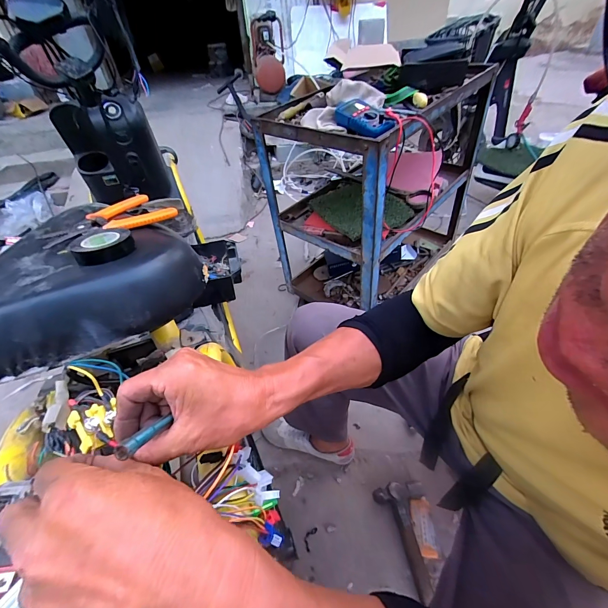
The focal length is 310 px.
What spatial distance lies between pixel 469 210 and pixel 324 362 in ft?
5.745

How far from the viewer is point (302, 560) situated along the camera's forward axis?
70.6cm

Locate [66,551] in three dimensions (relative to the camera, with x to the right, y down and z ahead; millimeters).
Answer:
(-119, 124, 157)

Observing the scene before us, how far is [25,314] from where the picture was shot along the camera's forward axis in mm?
289

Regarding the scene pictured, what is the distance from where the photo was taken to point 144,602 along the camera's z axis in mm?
159

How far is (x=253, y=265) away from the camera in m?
1.471

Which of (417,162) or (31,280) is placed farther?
(417,162)

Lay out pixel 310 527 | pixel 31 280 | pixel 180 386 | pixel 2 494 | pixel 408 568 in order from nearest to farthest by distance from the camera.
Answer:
pixel 180 386, pixel 2 494, pixel 31 280, pixel 408 568, pixel 310 527

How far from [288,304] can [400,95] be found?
80.0cm

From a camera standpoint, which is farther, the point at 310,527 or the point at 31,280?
the point at 310,527

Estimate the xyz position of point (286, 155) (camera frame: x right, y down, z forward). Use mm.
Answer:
(-115, -978, 2060)

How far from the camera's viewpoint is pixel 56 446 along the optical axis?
0.264m

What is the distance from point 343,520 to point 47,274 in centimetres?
79.2

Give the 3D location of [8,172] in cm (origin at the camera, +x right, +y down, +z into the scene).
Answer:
(-186.0, -82.3, 196.2)

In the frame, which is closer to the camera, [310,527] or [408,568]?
[408,568]

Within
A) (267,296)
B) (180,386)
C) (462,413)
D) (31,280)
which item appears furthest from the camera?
(267,296)

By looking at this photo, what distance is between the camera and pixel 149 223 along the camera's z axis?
40.6 centimetres

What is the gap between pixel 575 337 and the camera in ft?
0.256

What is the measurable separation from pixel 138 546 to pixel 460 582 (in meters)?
0.381

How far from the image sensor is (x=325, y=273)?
1.268 metres

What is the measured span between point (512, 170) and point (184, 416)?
5.879 feet

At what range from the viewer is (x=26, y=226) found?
1719 mm

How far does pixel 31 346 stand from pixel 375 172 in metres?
0.633
